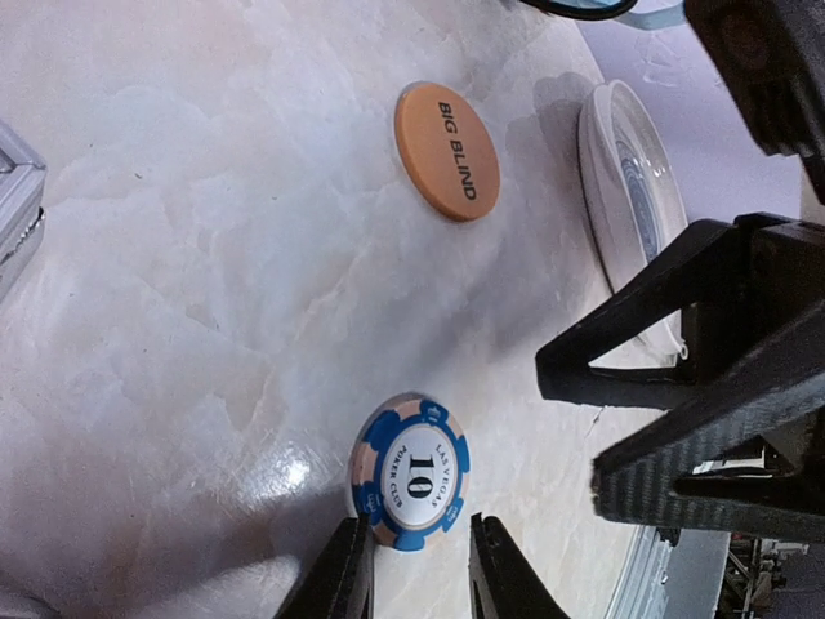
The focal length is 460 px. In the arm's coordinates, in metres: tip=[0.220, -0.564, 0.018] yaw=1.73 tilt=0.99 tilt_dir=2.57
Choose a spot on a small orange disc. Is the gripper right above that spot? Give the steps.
Small orange disc: at (445, 145)
Where the gripper would land: (390, 528)
Offset right in the picture ≈ 0.022 m
Offset up in the picture ≈ 0.110 m
Picture right, in the arm's axes = (cos(yaw), sin(yaw)) = (cos(1.73), sin(1.73)) = (-0.159, 0.987)
Picture up, in the arm's axes = (-sin(yaw), cos(yaw)) = (-0.987, -0.159)
Move = offset right × picture right + offset up × picture up = 0.022 × (-0.159, 0.987) + 0.110 × (-0.987, -0.159) = (-0.112, 0.004) m
Goal = tip + move = (0.220, -0.564) + (-0.112, 0.004) = (0.108, -0.560) m
Distance to move = √((-0.112)² + 0.004²) = 0.112 m
Lined up (within 0.02 m)? 0.112 ≥ 0.02, so no
